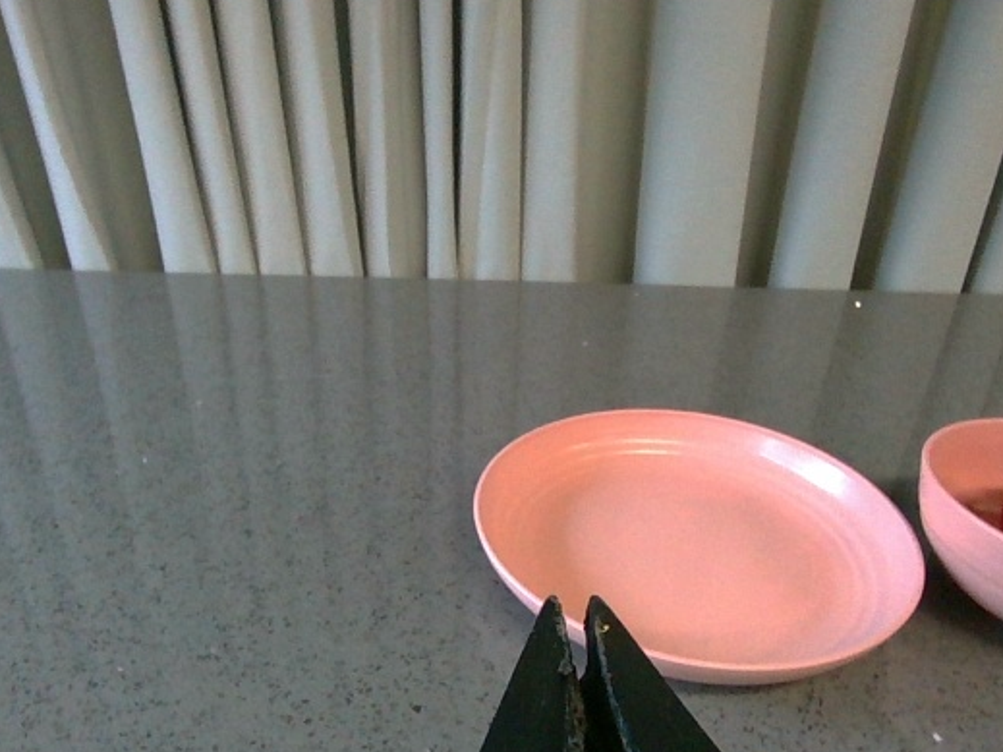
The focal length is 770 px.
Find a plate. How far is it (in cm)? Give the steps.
Pixel: (752, 561)
Edge pixels: (483, 474), (910, 616)
Size in the image = √((910 − 483)² + (616 − 474)²) = 450 px
Physical size ≈ 18.8 cm
Distance = focal length × physical size / size in the image = 770 × 18.8 / 450 = 32.2 cm
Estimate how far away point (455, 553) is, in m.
0.359
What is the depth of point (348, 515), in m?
0.386
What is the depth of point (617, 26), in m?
0.631
